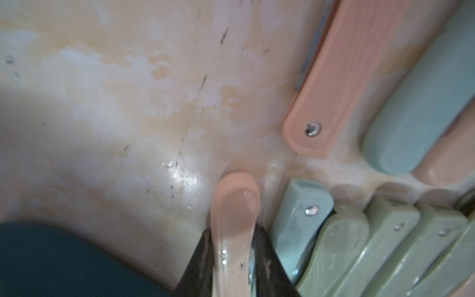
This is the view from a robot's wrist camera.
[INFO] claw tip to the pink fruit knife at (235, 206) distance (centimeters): 2.8
